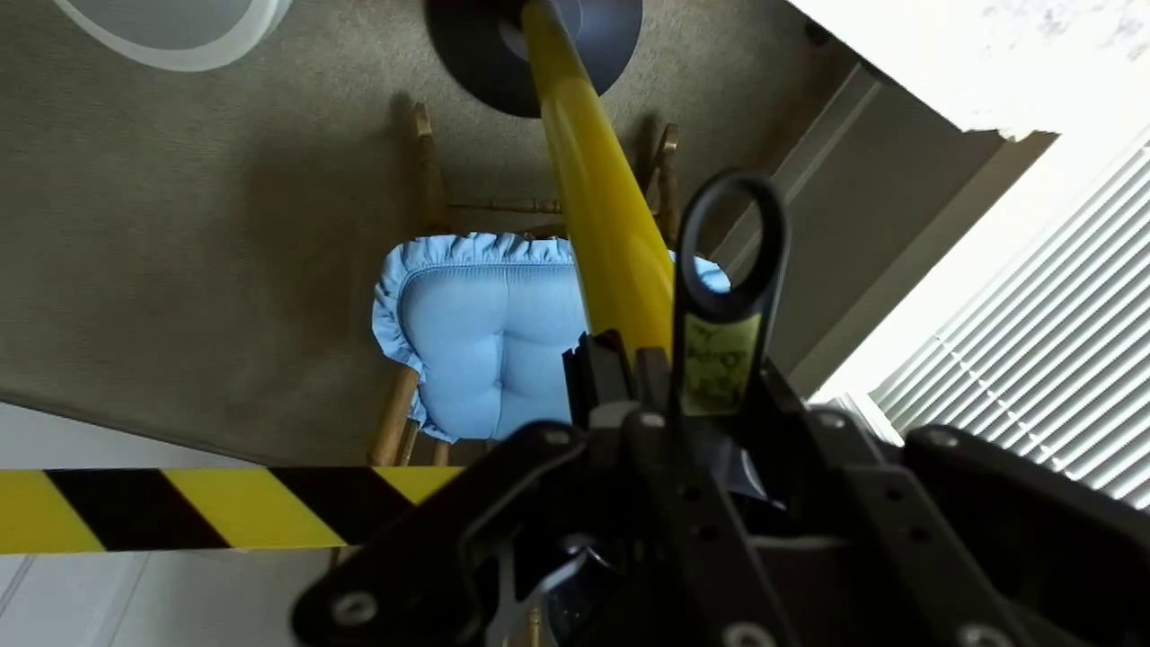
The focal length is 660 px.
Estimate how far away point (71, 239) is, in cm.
120.7
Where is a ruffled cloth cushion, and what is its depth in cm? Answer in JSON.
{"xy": [477, 313], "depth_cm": 89.2}
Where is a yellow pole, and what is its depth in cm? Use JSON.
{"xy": [621, 250], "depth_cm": 40.1}
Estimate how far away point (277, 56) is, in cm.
107.8
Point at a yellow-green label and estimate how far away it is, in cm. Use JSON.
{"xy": [716, 342], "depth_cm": 14.1}
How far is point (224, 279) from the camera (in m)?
1.30
